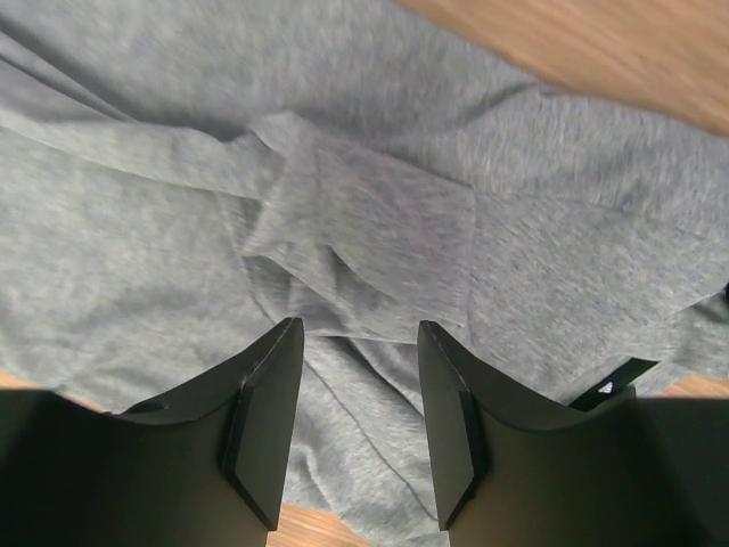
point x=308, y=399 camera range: 22 centimetres.
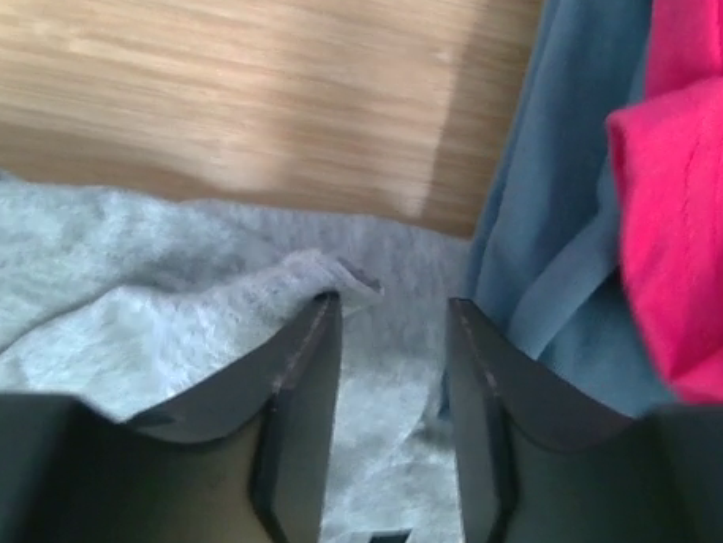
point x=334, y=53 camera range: 17 centimetres.
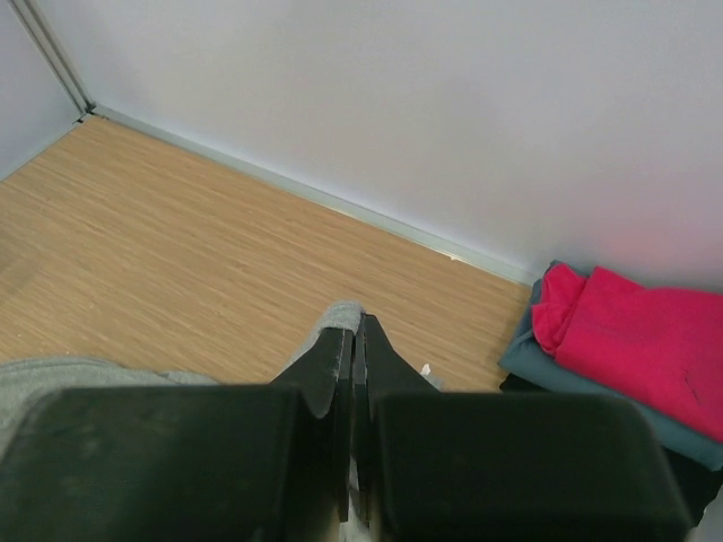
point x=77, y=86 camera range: 87 centimetres.
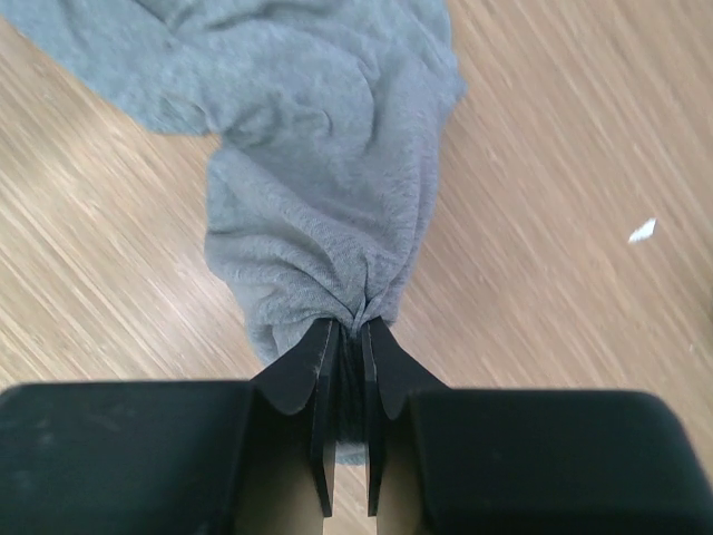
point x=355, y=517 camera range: 36 centimetres.
